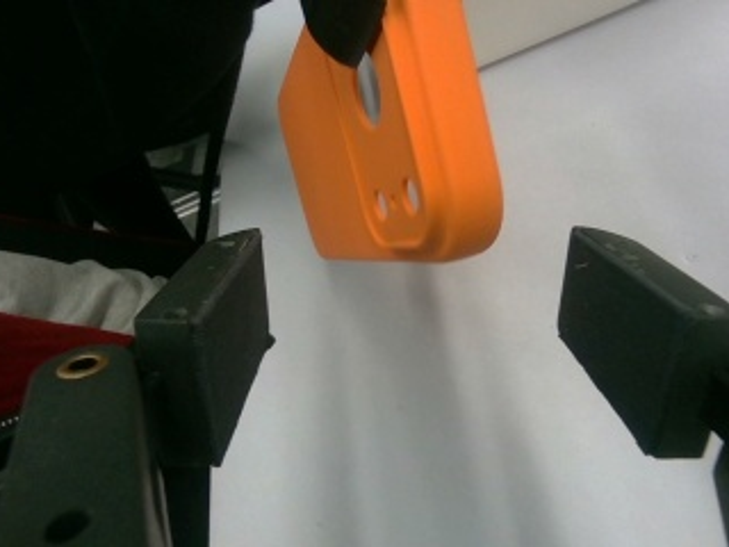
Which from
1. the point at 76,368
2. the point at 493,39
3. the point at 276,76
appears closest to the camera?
the point at 76,368

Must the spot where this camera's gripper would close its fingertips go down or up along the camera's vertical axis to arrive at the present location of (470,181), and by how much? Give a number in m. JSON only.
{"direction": "up", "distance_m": 0.023}

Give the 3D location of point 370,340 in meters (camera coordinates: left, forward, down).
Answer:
(-0.003, 0.254, 0.034)

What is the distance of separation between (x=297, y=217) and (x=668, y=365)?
0.268 meters

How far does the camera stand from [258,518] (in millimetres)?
228

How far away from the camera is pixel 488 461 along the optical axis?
20.2 centimetres

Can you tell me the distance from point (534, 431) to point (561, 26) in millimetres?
247

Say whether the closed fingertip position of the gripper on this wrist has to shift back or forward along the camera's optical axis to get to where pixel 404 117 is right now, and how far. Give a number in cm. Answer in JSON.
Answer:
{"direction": "back", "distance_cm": 2.0}

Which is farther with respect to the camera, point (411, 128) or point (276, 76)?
point (276, 76)

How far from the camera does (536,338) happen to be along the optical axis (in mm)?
220

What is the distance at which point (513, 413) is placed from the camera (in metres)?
0.208

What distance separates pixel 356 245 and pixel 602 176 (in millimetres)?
161

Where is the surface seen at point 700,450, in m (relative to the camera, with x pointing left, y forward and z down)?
(-0.053, 0.076, 0.028)

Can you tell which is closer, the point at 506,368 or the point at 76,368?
the point at 76,368

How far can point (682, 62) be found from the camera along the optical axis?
0.267 meters

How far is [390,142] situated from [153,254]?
0.361 m

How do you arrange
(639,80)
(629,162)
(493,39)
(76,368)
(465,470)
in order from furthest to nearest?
(493,39) → (639,80) → (629,162) → (465,470) → (76,368)

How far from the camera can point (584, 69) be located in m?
0.292

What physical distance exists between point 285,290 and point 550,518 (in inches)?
7.07

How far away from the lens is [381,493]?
21.2 centimetres

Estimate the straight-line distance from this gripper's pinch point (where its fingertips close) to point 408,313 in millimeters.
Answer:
142

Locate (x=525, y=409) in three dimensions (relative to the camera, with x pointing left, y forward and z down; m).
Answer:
(-0.068, 0.207, 0.057)

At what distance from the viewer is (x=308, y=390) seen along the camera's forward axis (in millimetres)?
253

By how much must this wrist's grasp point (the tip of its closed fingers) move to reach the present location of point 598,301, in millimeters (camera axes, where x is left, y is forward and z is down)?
(-32, -20, -1)

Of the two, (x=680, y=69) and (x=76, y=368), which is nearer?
(x=76, y=368)

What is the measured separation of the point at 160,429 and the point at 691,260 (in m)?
0.222

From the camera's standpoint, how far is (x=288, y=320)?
0.923ft
